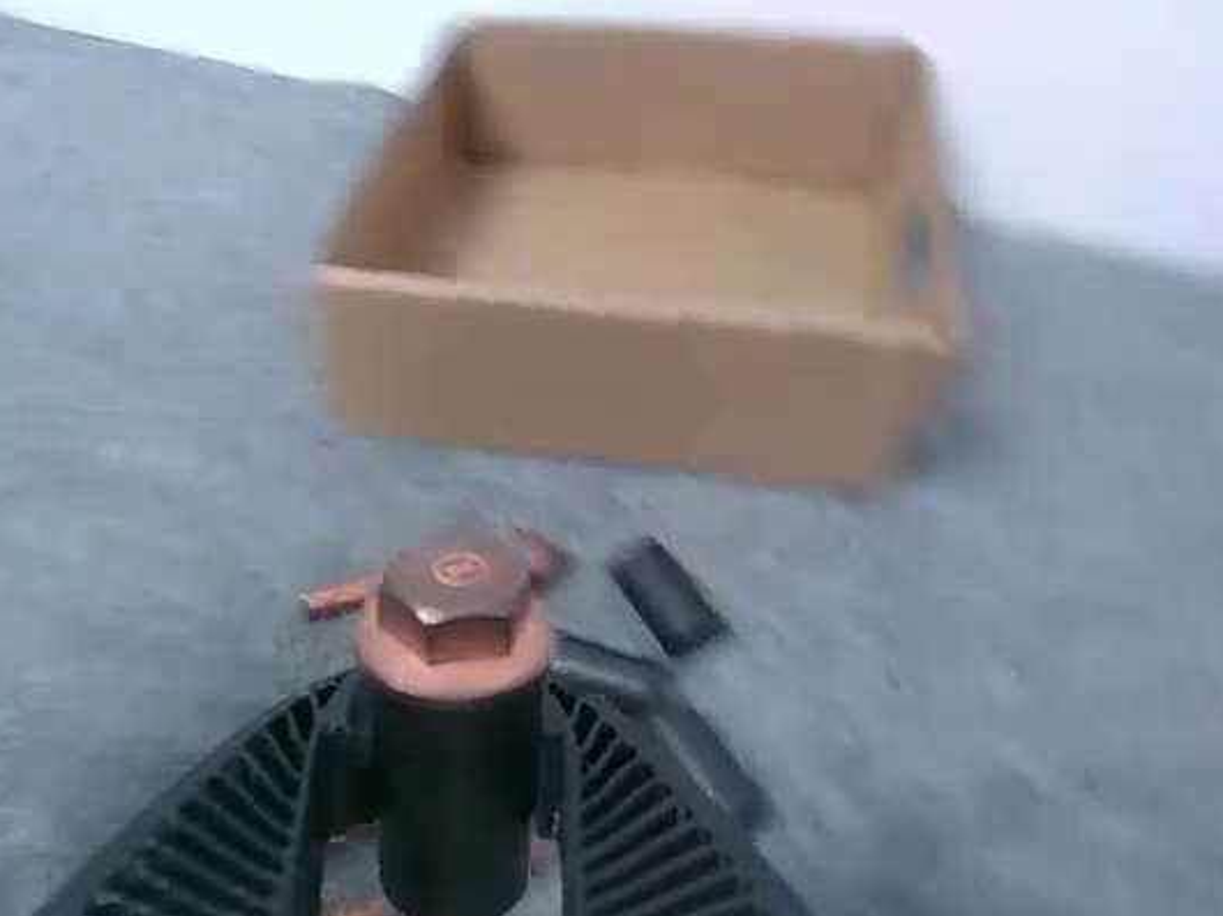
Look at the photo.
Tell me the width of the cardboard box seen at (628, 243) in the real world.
0.197 m

